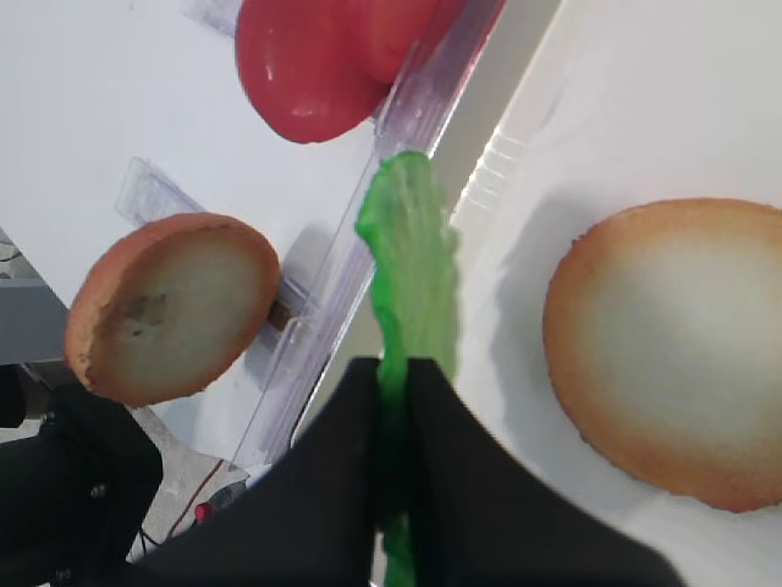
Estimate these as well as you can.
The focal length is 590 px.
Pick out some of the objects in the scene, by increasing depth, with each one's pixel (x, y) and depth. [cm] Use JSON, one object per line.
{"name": "bread bun", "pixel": [662, 322], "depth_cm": 19.2}
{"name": "red tomato", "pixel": [296, 66], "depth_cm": 21.4}
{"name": "white tray", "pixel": [620, 105], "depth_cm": 21.4}
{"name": "bread bun", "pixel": [174, 302], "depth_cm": 24.9}

